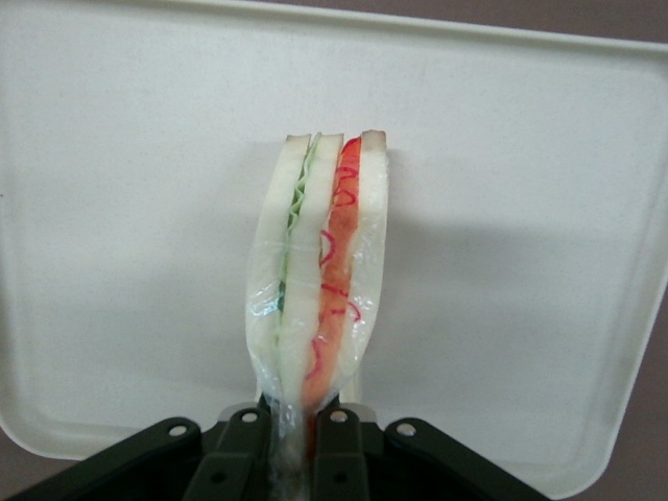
**Estimate the distance between the camera and pixel (590, 470).**
10.4 inches

**Depth comparison between pixel (290, 267) and pixel (135, 38): which is farther?**
pixel (135, 38)

**What is the distance between the camera and pixel (293, 377)?**
4.8 inches

**Given pixel (389, 81) and pixel (38, 459), return the one farther from the camera.**
pixel (38, 459)

**Estimate the distance that separates pixel (290, 267) and pixel (383, 54).**
5.1 inches

